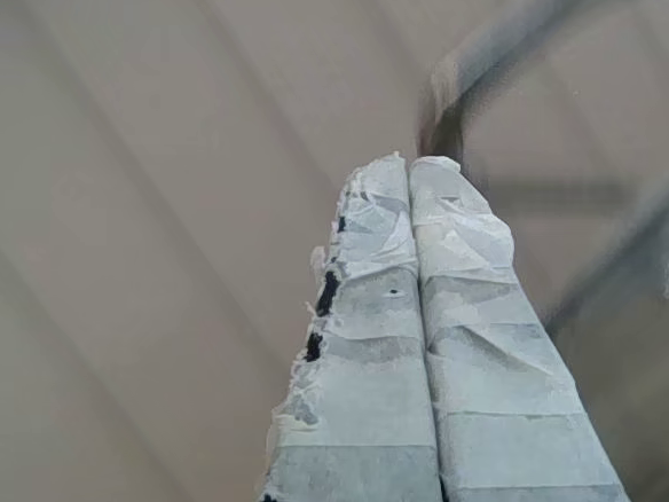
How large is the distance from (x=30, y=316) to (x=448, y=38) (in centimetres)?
26.0

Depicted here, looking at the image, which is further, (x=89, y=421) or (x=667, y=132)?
(x=667, y=132)

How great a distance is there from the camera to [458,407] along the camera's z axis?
0.082m

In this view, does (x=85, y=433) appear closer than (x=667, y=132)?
Yes

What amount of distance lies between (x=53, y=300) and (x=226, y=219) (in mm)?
91

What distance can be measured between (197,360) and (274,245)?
0.070 metres

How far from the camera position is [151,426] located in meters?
0.373

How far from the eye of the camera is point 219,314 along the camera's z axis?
0.381m

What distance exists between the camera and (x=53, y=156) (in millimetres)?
353

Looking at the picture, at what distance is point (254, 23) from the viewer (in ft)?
1.231

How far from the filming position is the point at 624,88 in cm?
44.6

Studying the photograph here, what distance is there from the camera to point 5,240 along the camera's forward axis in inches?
13.75

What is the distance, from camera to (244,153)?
1.246 feet

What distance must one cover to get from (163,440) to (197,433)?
0.67 inches

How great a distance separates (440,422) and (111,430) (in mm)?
318

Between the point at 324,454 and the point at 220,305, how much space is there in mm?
309

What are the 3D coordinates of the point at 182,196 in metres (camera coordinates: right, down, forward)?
(-0.075, -0.027, 0.372)

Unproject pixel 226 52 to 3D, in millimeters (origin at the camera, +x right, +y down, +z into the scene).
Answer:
(-54, -100, 373)

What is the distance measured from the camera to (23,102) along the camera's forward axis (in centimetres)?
34.8

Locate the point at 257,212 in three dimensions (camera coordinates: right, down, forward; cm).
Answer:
(-4.0, -2.0, 38.3)

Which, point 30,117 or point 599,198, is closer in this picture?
point 30,117
